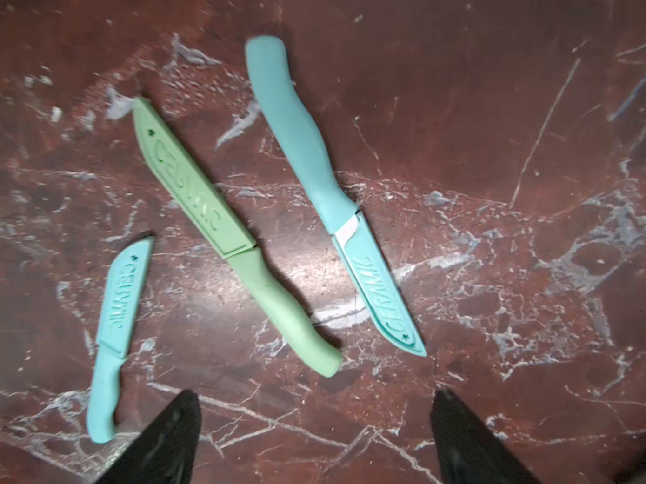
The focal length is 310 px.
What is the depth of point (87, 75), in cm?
15.4
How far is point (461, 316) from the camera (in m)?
0.172
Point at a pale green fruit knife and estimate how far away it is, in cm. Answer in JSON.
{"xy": [202, 203], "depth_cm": 16.4}
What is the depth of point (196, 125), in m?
0.156
